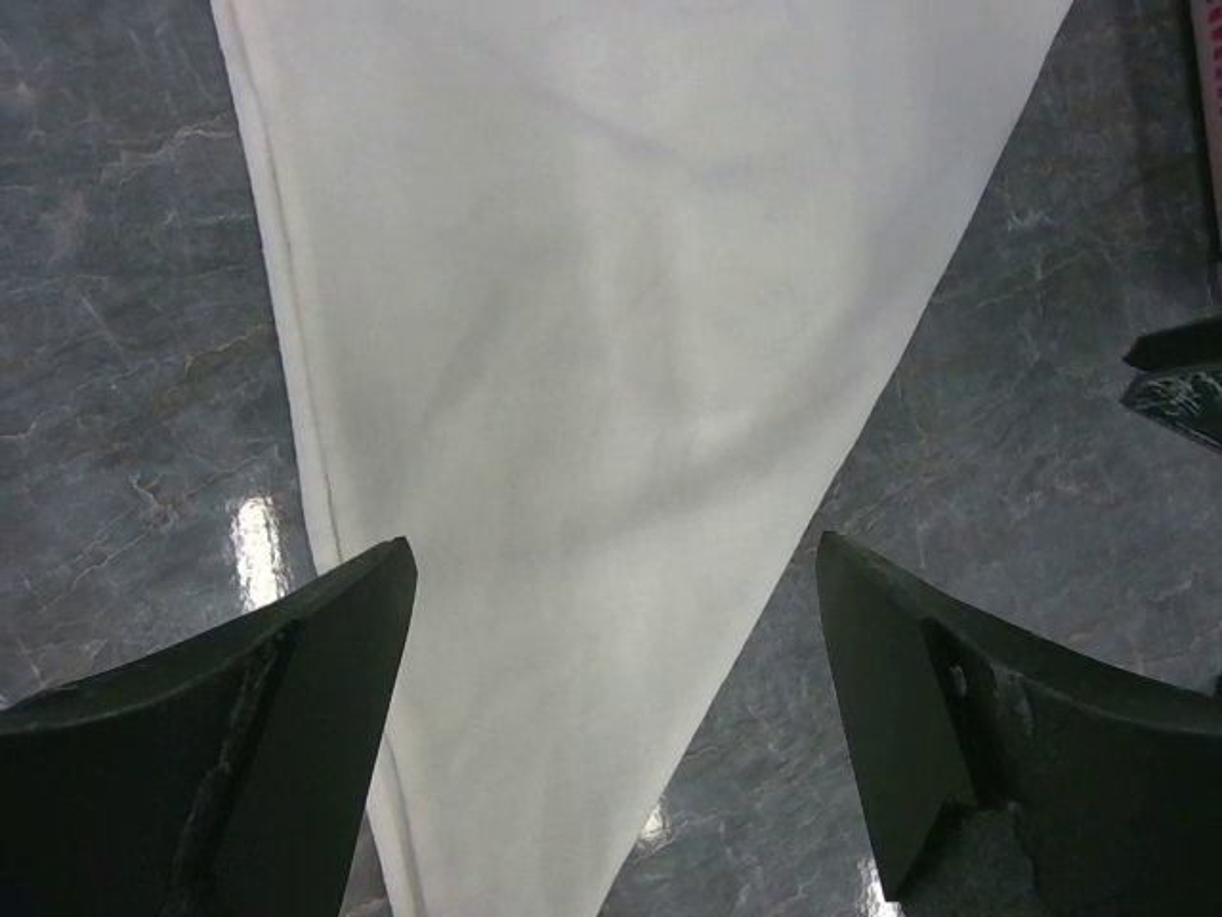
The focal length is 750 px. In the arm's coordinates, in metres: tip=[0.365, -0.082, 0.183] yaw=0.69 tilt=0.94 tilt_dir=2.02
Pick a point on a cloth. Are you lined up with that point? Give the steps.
Cloth: pixel (608, 256)
Spot straight below the gripper: (491, 515)
Error right in the picture ≈ 0.049 m
Error up in the picture ≈ 0.111 m
Picture right, in the arm's axes = (cos(yaw), sin(yaw)) = (cos(0.69), sin(0.69)) = (0.771, 0.637)
Picture up, in the arm's axes = (-sin(yaw), cos(yaw)) = (-0.637, 0.771)
Move = error right · picture right + error up · picture up = 0.049 · (0.771, 0.637) + 0.111 · (-0.637, 0.771) = (-0.033, 0.117) m
New position = tip + move = (0.365, -0.082) + (-0.033, 0.117) = (0.332, 0.035) m
Distance to move = √((-0.033)² + 0.117²) = 0.122 m
Lined up (within 0.02 m)? 0.122 ≥ 0.02, so no
